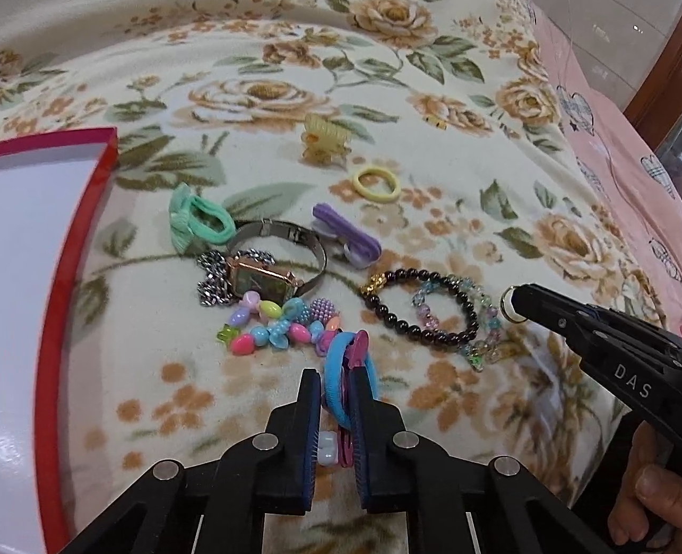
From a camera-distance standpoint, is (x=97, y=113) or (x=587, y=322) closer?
(x=587, y=322)

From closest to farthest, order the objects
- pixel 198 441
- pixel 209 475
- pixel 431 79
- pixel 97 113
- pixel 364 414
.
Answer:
pixel 209 475, pixel 364 414, pixel 198 441, pixel 97 113, pixel 431 79

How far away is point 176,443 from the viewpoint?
11.6 cm

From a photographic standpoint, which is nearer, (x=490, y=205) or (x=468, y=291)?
(x=468, y=291)

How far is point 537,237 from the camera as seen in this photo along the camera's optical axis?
0.284m

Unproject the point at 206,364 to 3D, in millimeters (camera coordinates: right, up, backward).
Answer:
(-64, -41, -142)

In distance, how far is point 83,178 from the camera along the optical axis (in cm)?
18.1

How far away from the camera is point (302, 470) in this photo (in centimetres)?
7.0

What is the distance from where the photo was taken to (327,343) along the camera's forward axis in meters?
0.156

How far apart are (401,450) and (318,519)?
0.070m

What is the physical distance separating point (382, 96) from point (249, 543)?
43.7 centimetres

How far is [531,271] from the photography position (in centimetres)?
24.6

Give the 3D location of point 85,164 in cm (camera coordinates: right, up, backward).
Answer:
(-20.0, 9.2, -18.8)

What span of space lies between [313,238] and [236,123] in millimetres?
144

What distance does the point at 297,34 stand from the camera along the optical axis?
0.408m

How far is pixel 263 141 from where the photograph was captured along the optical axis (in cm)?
25.0

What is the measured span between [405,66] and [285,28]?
0.214m

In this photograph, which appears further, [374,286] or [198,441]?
[374,286]

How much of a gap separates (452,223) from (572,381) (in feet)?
0.519

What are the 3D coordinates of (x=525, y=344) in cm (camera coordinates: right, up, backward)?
(12.4, -4.4, -19.0)

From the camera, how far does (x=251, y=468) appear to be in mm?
67

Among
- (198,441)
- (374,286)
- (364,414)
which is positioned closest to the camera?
(364,414)
